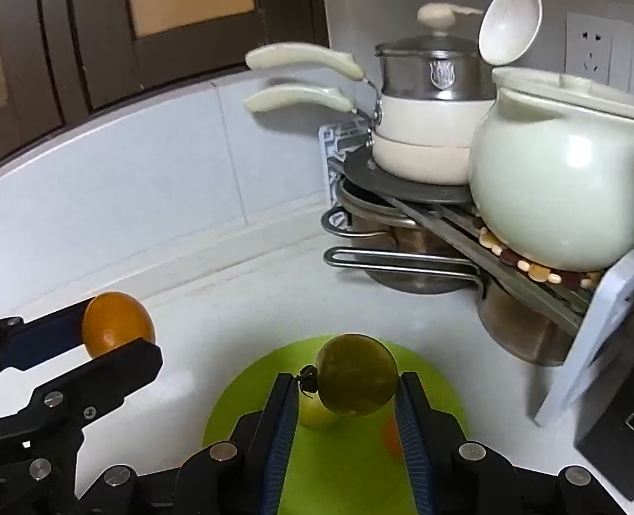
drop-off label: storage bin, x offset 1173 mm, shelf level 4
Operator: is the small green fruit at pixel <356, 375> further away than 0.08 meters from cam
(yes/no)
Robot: yes
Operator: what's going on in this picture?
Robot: two black grippers are holding round fruit-like items, one orange and one greenish, over a white kitchen counter with a green plate and a rack of pots.
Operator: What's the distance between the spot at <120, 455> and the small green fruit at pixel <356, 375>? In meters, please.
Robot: roughly 0.310 meters
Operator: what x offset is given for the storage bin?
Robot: the x offset given is 1173 mm.
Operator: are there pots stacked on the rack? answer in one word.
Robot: yes
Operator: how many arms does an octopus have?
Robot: an octopus has eight arms.
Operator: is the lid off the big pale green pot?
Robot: no, the lid is on
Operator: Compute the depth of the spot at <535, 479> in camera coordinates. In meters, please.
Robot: roughly 0.061 meters
